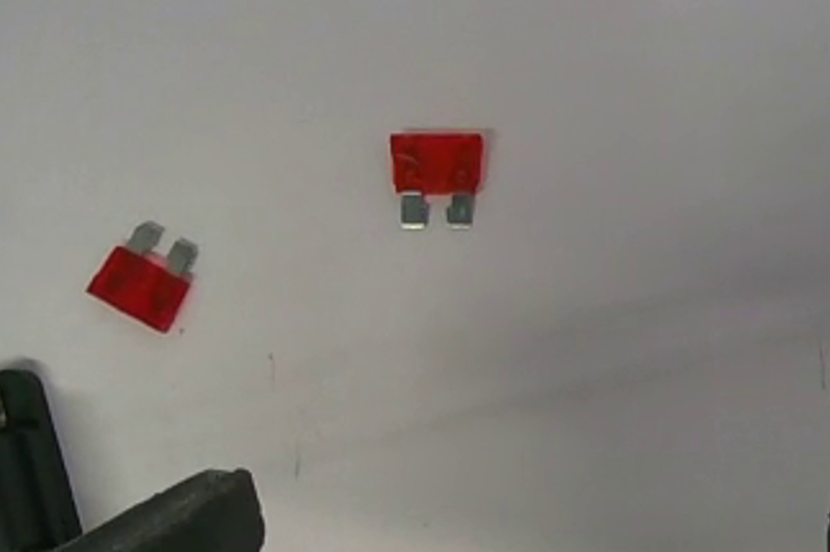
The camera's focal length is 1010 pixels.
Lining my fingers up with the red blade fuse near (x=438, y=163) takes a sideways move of 0.8 inches left.
